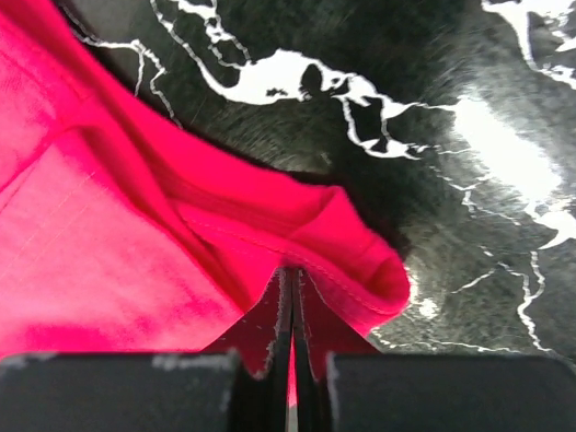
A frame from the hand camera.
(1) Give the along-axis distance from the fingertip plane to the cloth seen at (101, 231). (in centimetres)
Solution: About 1.8 cm
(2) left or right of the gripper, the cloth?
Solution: Left
